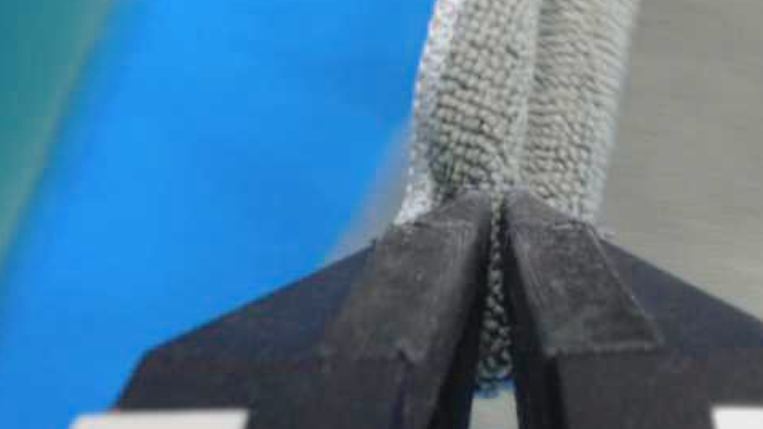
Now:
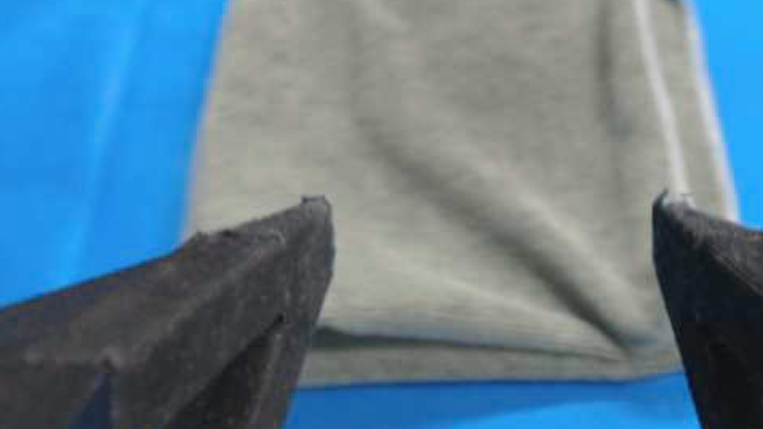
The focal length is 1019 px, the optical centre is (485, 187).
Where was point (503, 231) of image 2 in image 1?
out of view
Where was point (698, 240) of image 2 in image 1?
on the gripper
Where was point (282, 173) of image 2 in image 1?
[714, 87]
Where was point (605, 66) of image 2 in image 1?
out of view
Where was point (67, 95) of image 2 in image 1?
out of view
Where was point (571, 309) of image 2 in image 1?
out of view
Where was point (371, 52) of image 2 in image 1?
out of view
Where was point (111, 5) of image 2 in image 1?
out of view
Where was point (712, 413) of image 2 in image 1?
on the gripper
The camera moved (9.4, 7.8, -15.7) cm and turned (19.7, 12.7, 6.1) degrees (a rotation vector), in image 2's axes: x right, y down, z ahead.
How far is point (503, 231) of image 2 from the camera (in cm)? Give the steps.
Same point in image 1: out of view, so can't triangulate
Estimated depth ≈ 43.1 cm
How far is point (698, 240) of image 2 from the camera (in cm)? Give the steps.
Same point in image 1: it moves with the camera, so can't triangulate
Estimated depth ≈ 13.1 cm
